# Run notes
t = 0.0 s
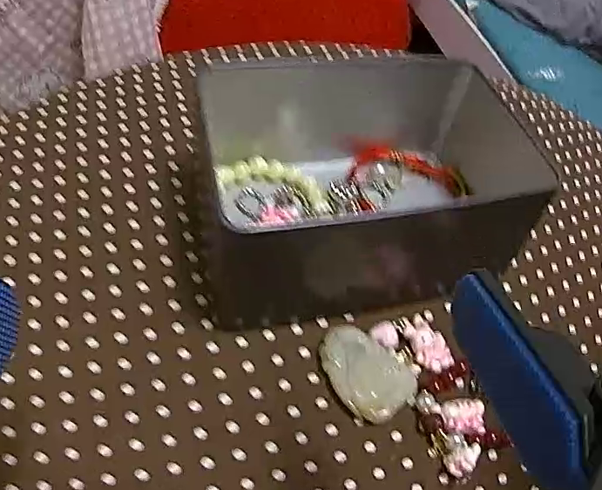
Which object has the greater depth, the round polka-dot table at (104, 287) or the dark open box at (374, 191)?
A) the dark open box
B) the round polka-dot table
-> A
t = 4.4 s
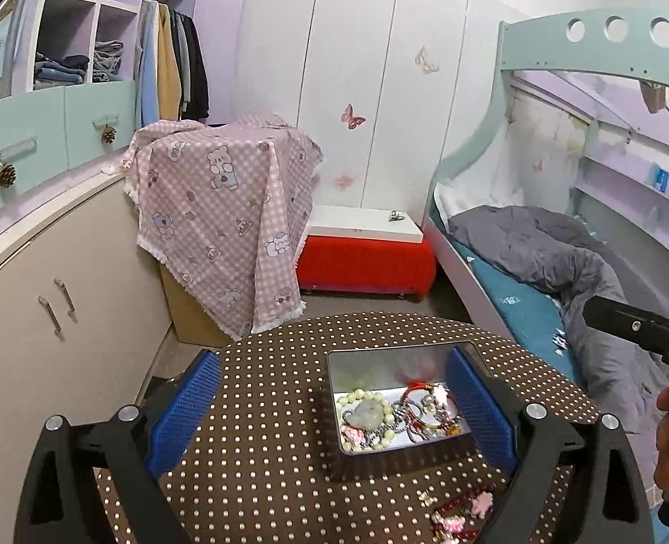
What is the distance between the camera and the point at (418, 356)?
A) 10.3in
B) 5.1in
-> A
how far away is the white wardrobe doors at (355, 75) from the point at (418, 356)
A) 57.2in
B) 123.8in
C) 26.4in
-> A
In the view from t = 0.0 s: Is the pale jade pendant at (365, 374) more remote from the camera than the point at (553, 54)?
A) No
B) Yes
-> A
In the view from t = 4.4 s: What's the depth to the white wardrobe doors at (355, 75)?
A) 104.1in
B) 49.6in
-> B
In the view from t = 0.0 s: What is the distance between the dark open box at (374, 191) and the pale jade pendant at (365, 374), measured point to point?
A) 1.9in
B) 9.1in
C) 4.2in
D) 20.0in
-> C
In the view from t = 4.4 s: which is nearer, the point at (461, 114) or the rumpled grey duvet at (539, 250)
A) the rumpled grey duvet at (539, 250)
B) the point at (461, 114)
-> A
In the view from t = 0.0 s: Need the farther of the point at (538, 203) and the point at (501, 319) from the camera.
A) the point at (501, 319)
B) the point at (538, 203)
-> B
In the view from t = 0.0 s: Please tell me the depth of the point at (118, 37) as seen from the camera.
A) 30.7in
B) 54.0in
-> A
